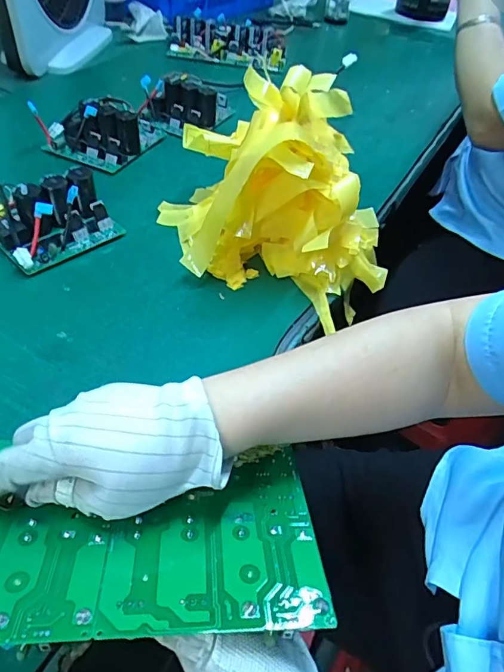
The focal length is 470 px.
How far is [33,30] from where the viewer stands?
0.794 metres

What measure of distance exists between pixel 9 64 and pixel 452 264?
0.853 m

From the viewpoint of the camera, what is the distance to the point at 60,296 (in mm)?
474

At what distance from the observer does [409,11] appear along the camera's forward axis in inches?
56.84

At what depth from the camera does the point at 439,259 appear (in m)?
0.852

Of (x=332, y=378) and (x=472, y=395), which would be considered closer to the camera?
(x=332, y=378)

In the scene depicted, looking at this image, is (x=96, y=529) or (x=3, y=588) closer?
(x=3, y=588)

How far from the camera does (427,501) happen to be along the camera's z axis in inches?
17.93

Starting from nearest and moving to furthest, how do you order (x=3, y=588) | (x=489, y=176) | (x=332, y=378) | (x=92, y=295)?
(x=3, y=588)
(x=332, y=378)
(x=92, y=295)
(x=489, y=176)

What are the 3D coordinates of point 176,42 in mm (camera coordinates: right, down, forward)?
(-162, -629, 1000)

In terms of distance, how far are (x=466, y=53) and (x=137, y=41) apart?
2.243ft

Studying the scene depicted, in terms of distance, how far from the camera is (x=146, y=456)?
259mm

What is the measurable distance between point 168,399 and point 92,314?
0.219 meters

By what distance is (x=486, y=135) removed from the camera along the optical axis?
66.8 cm

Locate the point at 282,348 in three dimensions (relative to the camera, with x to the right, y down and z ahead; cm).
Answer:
(3.0, 1.2, 45.9)

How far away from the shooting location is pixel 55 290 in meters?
0.480

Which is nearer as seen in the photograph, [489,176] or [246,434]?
[246,434]

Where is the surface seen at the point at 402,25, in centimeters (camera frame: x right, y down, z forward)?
(43.9, -90.9, 136.8)

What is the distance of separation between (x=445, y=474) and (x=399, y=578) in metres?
0.111

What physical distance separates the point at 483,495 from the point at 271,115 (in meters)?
0.399

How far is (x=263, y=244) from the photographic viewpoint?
52.7 cm

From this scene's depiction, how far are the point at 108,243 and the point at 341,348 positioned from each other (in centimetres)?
33.1

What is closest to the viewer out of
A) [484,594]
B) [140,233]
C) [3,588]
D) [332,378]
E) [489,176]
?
[3,588]
